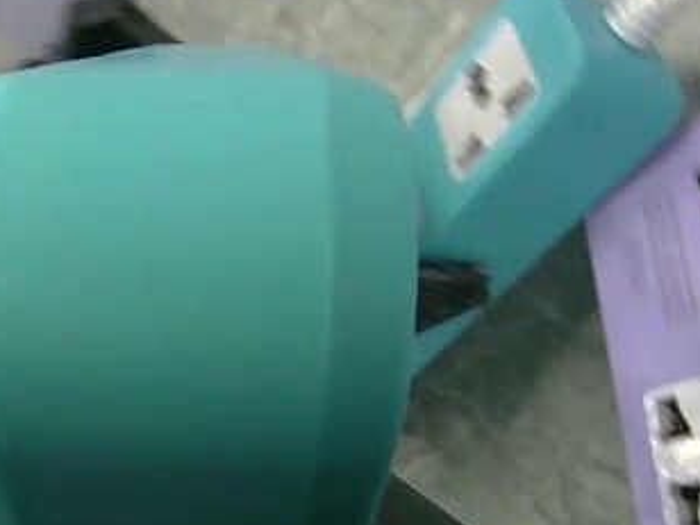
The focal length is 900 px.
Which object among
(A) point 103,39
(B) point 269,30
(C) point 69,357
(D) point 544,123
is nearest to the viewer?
(C) point 69,357

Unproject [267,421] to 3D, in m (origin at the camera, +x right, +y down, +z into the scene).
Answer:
(-0.006, 0.012, 0.066)

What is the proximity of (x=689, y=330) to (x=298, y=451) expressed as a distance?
0.169 m

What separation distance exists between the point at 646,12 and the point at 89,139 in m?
0.203

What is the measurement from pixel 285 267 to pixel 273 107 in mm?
13

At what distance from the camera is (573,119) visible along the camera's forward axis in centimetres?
22.0

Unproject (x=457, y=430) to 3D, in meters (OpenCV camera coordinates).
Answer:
(0.015, 0.024, 0.131)

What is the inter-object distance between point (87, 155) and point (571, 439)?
8.91 inches

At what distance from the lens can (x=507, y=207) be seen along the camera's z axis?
239 millimetres

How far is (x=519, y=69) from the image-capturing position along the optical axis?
0.756ft

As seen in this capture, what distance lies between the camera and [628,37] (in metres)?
0.224

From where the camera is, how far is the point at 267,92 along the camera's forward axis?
0.070 metres

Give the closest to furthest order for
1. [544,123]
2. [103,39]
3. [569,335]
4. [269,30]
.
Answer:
1. [544,123]
2. [103,39]
3. [569,335]
4. [269,30]

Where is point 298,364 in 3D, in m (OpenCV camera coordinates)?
(-0.004, 0.007, 0.065)

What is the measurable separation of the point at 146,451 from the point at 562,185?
18.4cm

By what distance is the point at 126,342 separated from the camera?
0.208 ft

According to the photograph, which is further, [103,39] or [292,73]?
[103,39]

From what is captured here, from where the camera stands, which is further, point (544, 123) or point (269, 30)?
point (269, 30)

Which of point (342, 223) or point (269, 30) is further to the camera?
point (269, 30)

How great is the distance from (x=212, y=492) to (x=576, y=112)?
170 millimetres

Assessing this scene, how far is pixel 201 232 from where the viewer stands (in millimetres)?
65

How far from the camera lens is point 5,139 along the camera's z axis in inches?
2.53

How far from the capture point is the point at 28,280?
0.062 m
